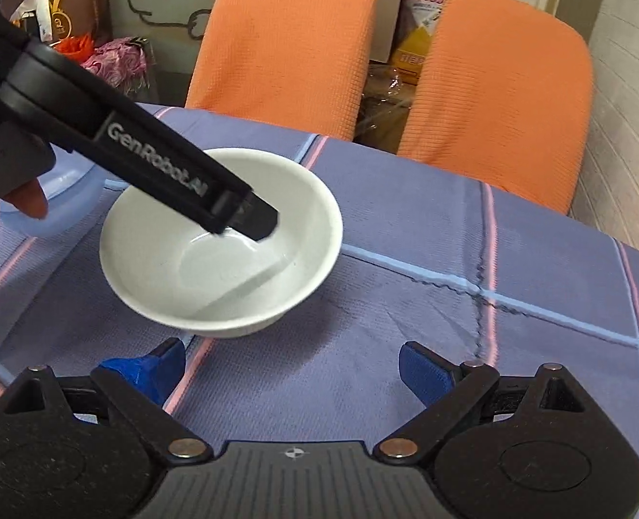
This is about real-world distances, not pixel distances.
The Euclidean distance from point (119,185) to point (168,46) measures 139 cm.
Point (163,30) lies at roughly 118 cm from the camera.
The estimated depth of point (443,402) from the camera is 7 cm.
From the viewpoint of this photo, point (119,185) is 23 cm away.
